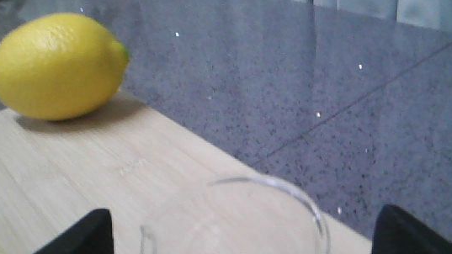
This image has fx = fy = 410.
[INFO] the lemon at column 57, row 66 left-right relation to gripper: left
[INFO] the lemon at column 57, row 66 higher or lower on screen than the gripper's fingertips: higher
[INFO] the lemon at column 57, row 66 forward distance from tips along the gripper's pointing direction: 143 mm
